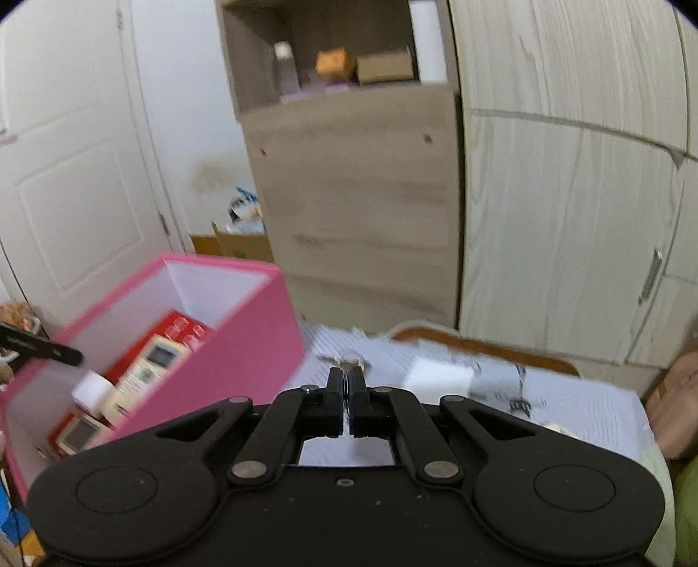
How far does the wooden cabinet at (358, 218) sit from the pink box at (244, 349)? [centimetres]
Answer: Roughly 43.5 centimetres
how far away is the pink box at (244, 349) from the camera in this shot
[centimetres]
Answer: Roughly 24.4 centimetres
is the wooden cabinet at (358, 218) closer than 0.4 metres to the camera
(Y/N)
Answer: N
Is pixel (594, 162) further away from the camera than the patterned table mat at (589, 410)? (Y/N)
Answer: Y
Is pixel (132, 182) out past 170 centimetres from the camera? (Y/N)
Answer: N
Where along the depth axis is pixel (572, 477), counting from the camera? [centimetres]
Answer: Roughly 4.6 centimetres
